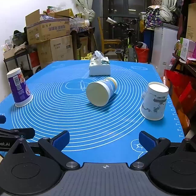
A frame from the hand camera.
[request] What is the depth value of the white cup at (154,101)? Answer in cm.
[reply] 23.2cm
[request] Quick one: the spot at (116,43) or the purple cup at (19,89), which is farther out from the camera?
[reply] The spot at (116,43)
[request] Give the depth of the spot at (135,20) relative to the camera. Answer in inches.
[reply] 50.6in
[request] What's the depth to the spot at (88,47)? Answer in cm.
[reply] 189.9cm
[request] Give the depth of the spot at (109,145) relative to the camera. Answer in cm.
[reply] 21.0cm
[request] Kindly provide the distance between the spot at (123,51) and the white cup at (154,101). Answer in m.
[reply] 1.182m
